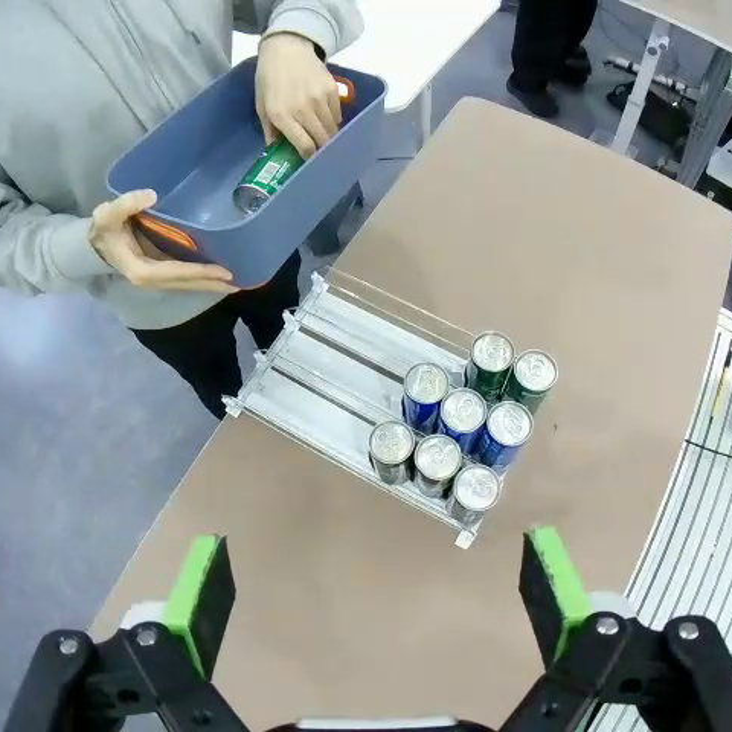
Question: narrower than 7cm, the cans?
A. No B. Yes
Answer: B

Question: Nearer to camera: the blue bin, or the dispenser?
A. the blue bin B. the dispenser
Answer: A

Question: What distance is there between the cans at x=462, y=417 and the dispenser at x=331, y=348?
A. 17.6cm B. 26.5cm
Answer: B

